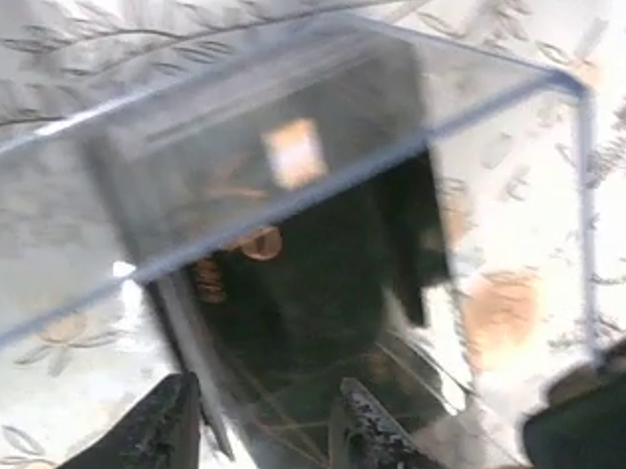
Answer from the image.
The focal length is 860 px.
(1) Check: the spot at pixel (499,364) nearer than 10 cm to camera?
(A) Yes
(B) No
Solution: (B)
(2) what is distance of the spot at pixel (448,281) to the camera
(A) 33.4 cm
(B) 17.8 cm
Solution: (B)
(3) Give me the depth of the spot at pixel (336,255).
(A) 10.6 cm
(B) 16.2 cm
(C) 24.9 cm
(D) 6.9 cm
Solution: (B)
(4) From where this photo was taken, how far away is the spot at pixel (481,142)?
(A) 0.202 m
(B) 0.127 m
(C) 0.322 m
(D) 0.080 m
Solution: (A)
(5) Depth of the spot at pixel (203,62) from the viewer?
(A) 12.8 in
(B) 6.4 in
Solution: (B)
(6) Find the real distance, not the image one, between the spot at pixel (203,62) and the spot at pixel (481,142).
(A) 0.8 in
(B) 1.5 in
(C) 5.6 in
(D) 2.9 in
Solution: (D)
